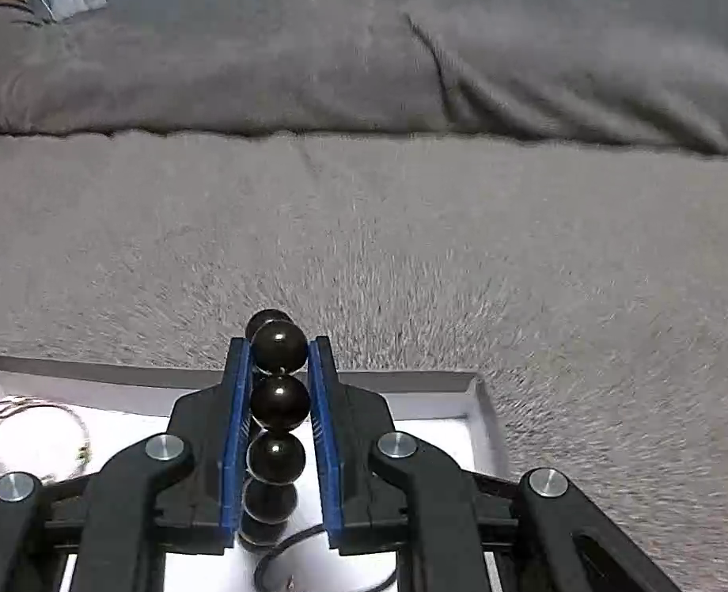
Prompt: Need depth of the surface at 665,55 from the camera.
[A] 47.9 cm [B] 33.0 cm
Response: A

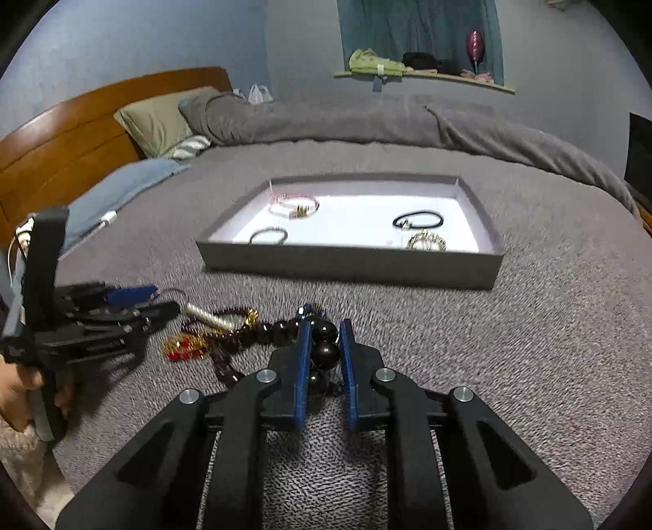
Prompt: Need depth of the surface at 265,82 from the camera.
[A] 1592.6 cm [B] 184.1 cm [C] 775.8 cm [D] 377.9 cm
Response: B

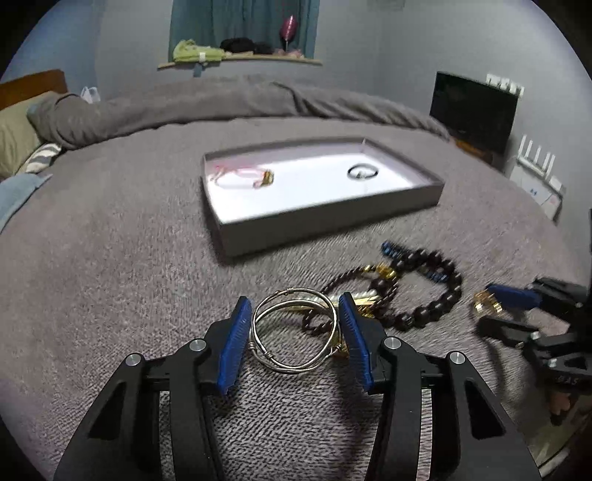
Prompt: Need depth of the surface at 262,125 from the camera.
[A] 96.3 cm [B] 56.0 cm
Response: B

